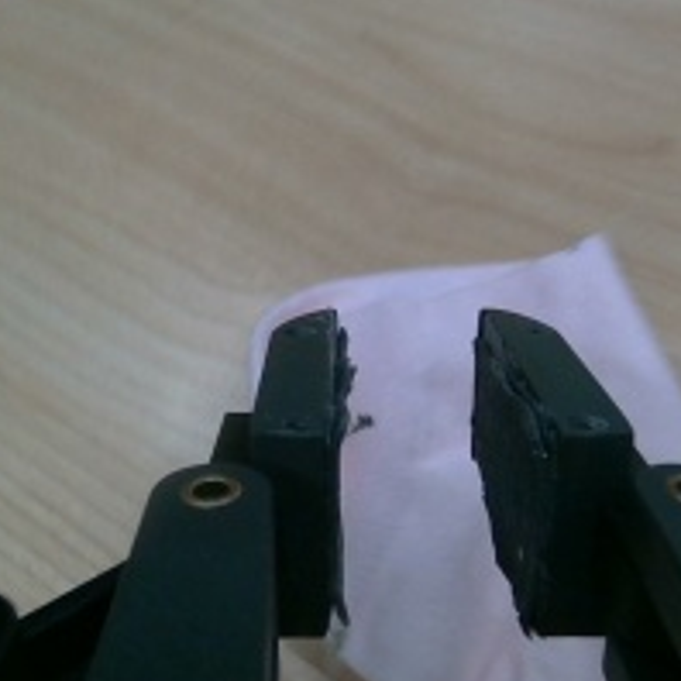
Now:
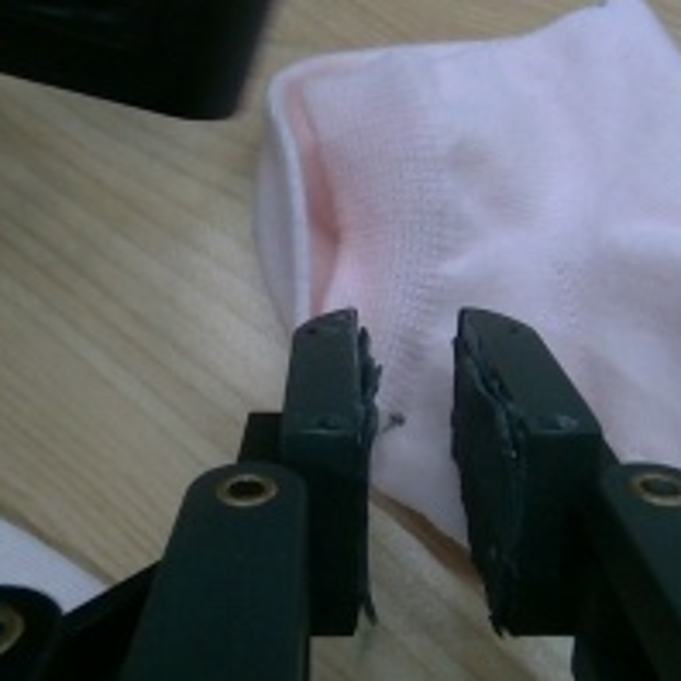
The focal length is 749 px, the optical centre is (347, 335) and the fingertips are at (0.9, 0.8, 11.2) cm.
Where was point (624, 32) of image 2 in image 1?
[587, 278]
